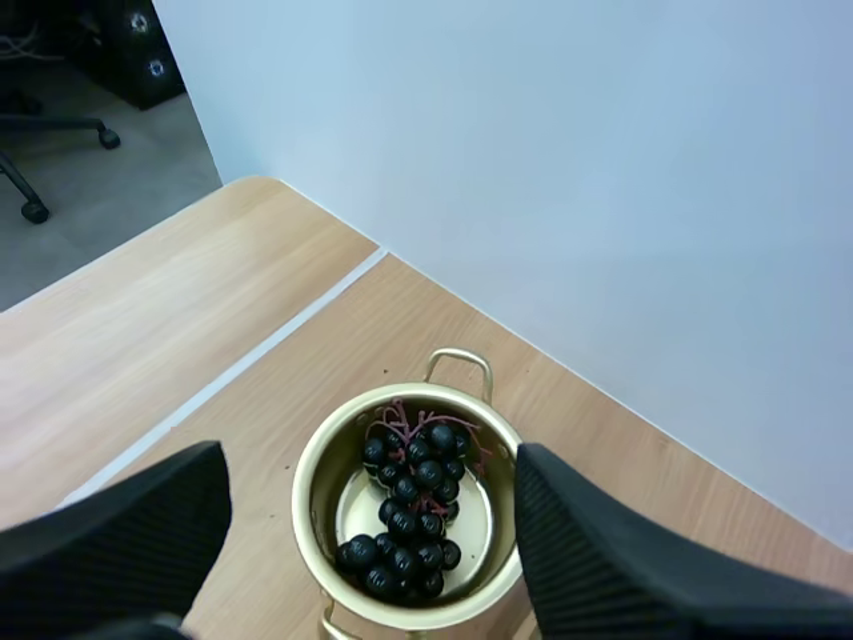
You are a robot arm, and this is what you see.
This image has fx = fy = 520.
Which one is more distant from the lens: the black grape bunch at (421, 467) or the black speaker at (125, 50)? The black speaker.
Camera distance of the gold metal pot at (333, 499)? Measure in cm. 38.8 cm.
